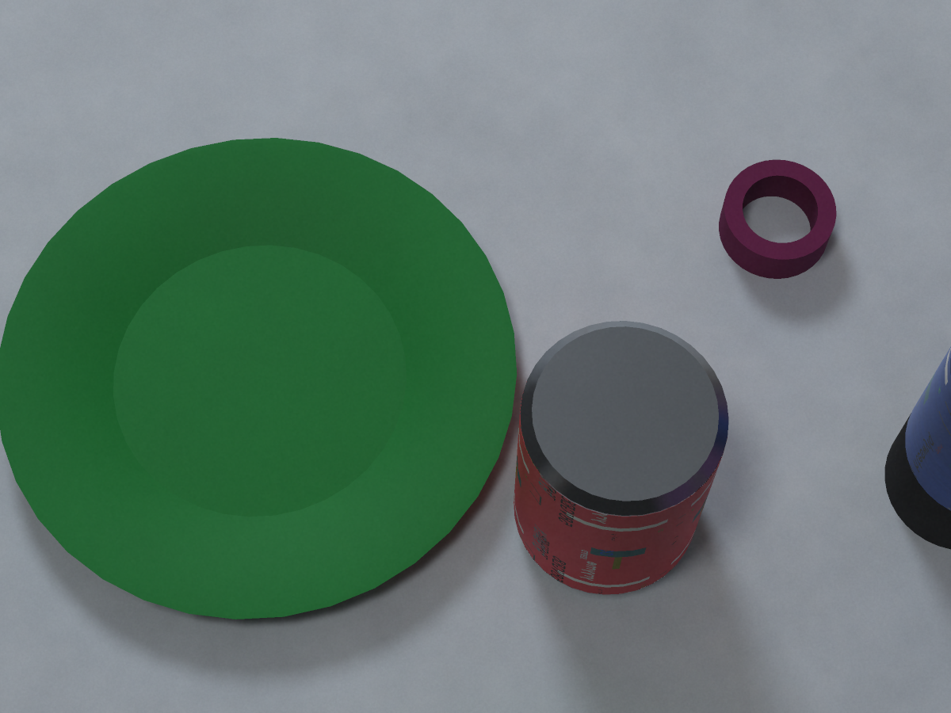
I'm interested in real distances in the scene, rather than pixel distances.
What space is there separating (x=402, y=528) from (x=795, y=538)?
0.16 metres

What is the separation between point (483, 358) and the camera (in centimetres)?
77.8

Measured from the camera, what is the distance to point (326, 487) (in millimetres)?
766

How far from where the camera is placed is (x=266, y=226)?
0.81 meters

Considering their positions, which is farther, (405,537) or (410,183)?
(410,183)

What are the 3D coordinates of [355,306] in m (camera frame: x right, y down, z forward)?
(-0.051, -0.021, 0.798)

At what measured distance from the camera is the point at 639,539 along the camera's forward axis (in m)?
0.68

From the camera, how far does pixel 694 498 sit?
668 millimetres

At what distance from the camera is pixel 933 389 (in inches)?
27.30

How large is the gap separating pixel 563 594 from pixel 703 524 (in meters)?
0.06

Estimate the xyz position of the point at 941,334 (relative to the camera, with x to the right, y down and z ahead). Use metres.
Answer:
(0.197, -0.009, 0.798)

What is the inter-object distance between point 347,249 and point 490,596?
0.533ft

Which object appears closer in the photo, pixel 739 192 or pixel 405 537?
pixel 405 537

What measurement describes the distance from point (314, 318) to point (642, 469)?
0.638 feet

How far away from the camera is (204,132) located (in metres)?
0.83

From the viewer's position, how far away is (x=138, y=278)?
2.621 feet
